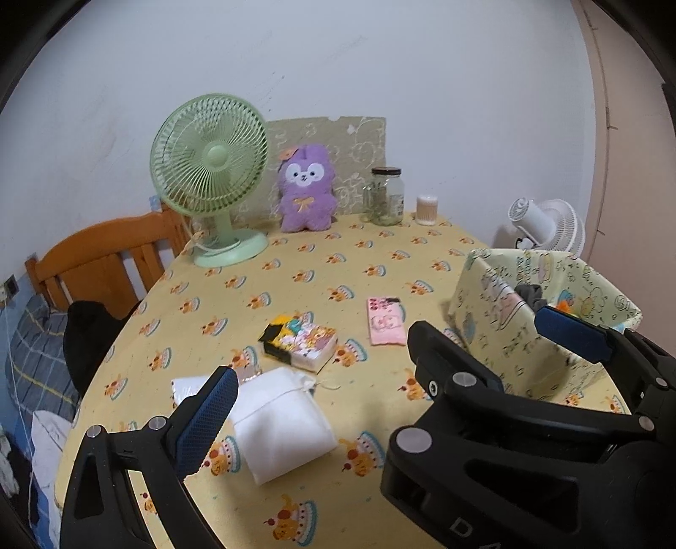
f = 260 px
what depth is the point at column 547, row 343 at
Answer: 13.6 cm
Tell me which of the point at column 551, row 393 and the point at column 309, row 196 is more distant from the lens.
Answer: the point at column 309, row 196
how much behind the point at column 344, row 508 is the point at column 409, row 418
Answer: 6.4 cm
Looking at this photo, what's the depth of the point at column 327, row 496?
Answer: 14.8 cm
